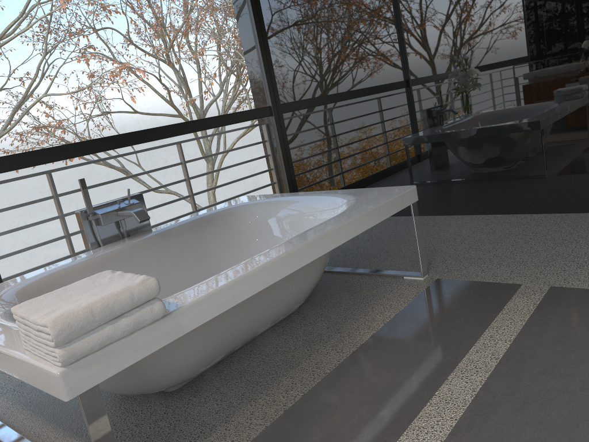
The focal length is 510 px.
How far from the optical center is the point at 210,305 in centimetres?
163

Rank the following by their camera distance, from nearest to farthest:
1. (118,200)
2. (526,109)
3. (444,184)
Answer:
(118,200), (526,109), (444,184)

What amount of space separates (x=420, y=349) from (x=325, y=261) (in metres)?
0.68

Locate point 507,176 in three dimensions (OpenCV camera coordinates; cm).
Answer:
(147, -27, 353)

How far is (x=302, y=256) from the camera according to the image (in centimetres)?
197

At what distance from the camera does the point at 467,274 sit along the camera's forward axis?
2.68 metres

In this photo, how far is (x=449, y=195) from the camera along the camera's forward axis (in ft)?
12.6

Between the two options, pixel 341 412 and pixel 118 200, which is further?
pixel 118 200

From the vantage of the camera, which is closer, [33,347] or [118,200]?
[33,347]

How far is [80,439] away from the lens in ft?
6.15

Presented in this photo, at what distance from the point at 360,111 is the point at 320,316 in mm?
2121

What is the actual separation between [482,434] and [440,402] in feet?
0.65

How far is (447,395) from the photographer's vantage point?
170 cm

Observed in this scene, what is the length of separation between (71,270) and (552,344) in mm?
2115

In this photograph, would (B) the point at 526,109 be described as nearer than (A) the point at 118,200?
No

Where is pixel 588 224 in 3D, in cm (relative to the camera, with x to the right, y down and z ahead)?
(176, 5, 305)

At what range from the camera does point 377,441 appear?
154 centimetres

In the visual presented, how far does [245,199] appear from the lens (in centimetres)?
334

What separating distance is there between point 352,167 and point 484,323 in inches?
93.5

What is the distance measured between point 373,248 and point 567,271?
4.17 feet

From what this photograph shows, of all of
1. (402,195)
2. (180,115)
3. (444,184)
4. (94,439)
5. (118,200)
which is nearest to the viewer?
(94,439)

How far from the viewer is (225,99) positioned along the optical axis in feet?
61.3

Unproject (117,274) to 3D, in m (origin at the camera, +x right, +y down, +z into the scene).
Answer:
(-0.54, 0.18, 1.56)
